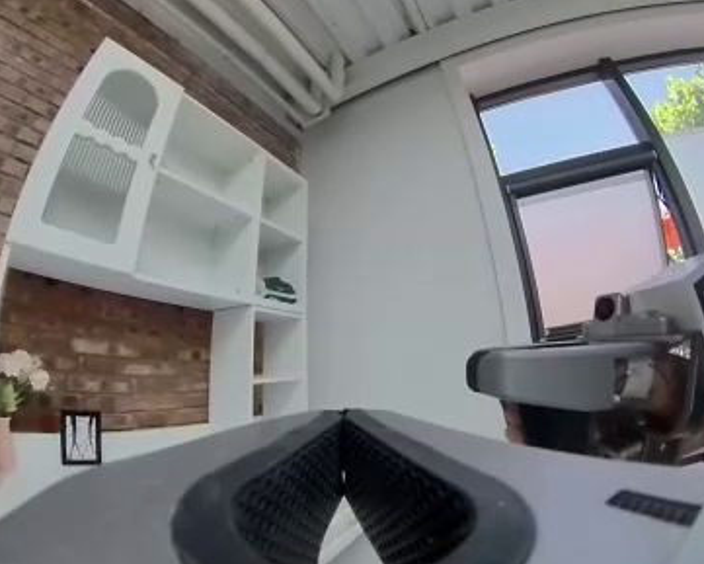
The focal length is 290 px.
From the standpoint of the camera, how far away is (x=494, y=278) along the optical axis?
1186 millimetres

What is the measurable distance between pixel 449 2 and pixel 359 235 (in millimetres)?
1597

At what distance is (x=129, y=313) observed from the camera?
887mm

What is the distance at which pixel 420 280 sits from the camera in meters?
1.335

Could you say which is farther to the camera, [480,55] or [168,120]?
[480,55]

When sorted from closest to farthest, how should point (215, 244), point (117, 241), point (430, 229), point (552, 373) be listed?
1. point (552, 373)
2. point (117, 241)
3. point (215, 244)
4. point (430, 229)

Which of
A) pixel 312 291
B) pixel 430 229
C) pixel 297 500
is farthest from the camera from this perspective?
pixel 312 291

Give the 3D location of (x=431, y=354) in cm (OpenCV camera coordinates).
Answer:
(34.1, 31.1, 123.3)

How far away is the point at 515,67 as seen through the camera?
4.627ft

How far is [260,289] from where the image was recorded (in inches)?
42.62

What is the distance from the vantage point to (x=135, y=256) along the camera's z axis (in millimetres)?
645

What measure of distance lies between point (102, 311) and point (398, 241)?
127.0cm

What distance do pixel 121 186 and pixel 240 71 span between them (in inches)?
47.82

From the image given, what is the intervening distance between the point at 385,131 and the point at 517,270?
1.107 m

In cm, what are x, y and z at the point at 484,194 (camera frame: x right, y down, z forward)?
(61.9, -40.1, 126.8)

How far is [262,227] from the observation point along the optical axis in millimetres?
1157

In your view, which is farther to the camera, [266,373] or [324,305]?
[324,305]

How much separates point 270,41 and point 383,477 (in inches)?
76.25

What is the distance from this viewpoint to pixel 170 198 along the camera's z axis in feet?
2.932

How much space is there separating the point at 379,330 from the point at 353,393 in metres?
0.318

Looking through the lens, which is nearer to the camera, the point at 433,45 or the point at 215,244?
the point at 215,244

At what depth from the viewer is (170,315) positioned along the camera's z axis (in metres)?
1.030

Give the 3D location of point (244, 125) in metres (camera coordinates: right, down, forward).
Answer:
(-0.637, -0.923, 1.541)
